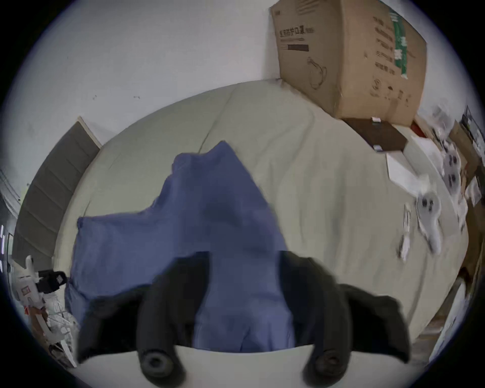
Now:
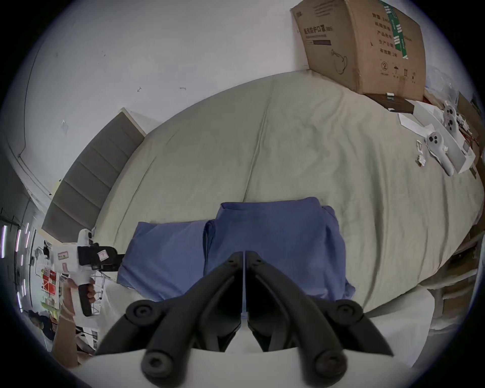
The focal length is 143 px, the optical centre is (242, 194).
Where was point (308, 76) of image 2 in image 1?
[275, 89]
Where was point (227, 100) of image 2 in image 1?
[174, 118]
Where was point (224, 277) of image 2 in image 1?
on the gripper
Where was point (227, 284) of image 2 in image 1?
on the gripper
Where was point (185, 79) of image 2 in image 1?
[139, 87]
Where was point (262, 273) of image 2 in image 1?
on the gripper
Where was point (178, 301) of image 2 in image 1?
on the gripper
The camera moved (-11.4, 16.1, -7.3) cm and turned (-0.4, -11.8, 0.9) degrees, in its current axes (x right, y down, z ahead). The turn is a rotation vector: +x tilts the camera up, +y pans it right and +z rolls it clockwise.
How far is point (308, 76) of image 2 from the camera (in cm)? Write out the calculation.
Match in image 1: (275, 89)
Lens distortion: too large to triangulate
Estimated depth ≈ 56.2 cm
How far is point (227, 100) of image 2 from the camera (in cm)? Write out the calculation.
Match in image 1: (174, 118)
Lens distortion: too large to triangulate
Estimated depth ≈ 65.7 cm
